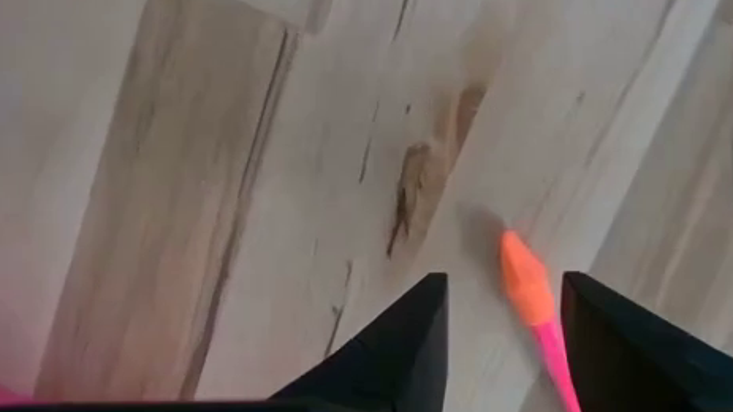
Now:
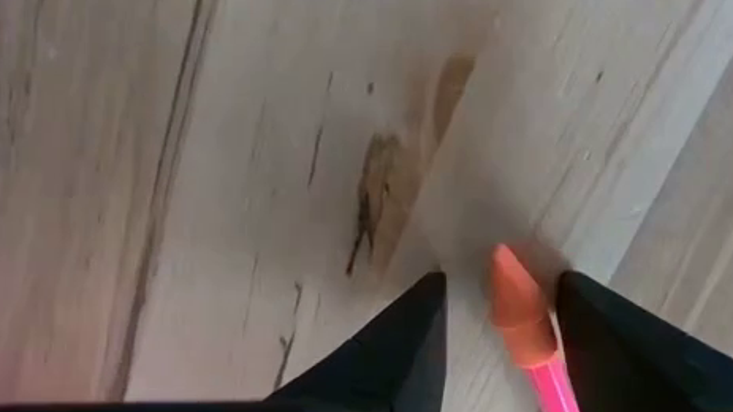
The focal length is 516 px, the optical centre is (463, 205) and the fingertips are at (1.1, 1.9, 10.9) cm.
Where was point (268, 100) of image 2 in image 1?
[329, 120]
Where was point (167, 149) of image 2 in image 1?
[252, 156]
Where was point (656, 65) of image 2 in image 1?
[624, 89]
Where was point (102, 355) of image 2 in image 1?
[190, 322]
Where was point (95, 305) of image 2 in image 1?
[189, 279]
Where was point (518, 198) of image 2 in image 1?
[521, 192]
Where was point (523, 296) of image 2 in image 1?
[527, 267]
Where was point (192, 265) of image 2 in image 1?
[266, 248]
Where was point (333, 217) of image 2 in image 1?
[377, 210]
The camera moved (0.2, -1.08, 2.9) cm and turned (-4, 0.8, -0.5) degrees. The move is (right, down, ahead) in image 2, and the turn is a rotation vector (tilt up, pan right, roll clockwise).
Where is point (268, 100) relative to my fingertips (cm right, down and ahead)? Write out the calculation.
Same point in image 1: (329, 120)
Lens distortion: small
Corrected for the turn = (329, 120) rotated by (4, -0.8, 0.5) degrees = (320, 81)
Disparity in x = 320 - 268 = 52 px
Pixels from centre = 320 - 463 = -143 px
Depth = (focal length * move right - pixels from centre * move ahead) / disparity = (516 * 0.2 - (-143) * 2.9) / 52 = (103.2 - (-414.7)) / 52 = 517.9 / 52 = 10.0 cm
Right of the camera = (x - centre x) * depth / focal length = (268 - 463) * 10.0 / 516 = -3.8 cm
Down from the camera = (y - centre y) * depth / focal length = (100 - 205) * 10.0 / 516 = -2.0 cm
Offset = (right, down, depth) - fingertips = (-3.8, -2.0, 10.0) - (1.1, 1.9, 10.9) = (-4.9, -3.9, -0.9) cm
Would the fingertips close on that exact spot? no
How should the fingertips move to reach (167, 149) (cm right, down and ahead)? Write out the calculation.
Same point in image 1: (252, 156)
Lens distortion: small
Corrected for the turn = (252, 156) rotated by (4, -0.8, 0.5) degrees = (242, 117)
Disparity in x = 242 - 167 = 75 px
Pixels from centre = 242 - 463 = -221 px
Depth = (focal length * move right - pixels from centre * move ahead) / disparity = (516 * 0.2 - (-221) * 2.9) / 75 = (103.2 - (-640.9)) / 75 = 744.1 / 75 = 9.9 cm
Right of the camera = (x - centre x) * depth / focal length = (167 - 463) * 9.9 / 516 = -5.7 cm
Down from the camera = (y - centre y) * depth / focal length = (149 - 205) * 9.9 / 516 = -1.1 cm
Offset = (right, down, depth) - fingertips = (-5.7, -1.1, 9.9) - (1.1, 1.9, 10.9) = (-6.8, -3.0, -1.0) cm
Would the fingertips close on that exact spot? no
